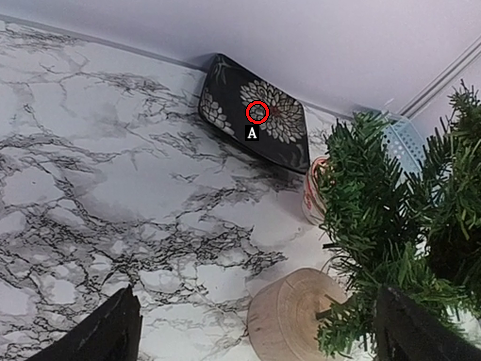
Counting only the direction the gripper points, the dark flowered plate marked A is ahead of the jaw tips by 431 millimeters.
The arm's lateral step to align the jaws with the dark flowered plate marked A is 4 millimeters right.
